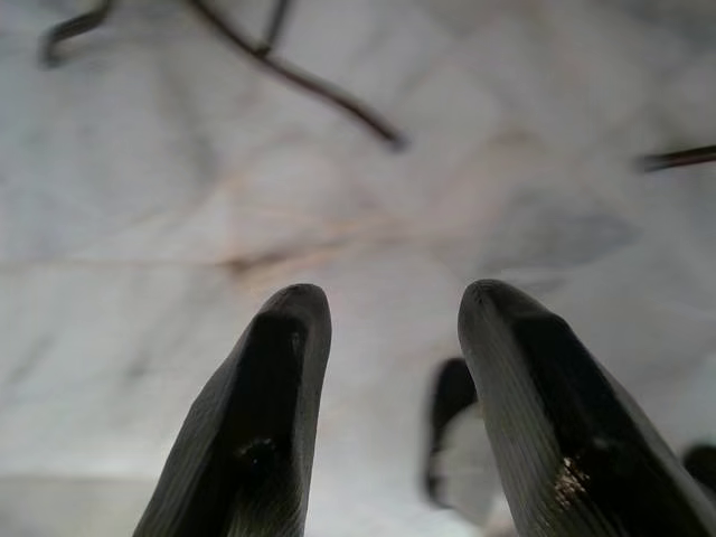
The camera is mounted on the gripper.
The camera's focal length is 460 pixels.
Based on this photo, what's the distance between the surface at 163,144 and the surface at 480,376?
81.8 centimeters.
From where this photo was taken, how far away is the surface at 643,145?
76.6 centimeters.
Which one's nearer, the surface at 208,63 or the surface at 480,376?
The surface at 480,376.
In this picture, how far from the camera is the surface at 163,144?
78.4 centimeters.
Report the point-to-point distance between the surface at 644,209 and the surface at 106,190.
91.3 centimeters.
What's the range from the camera to the surface at 644,209?
75.4 centimeters.
From this vantage point, how far off is the surface at 106,190?
78.3 centimeters.
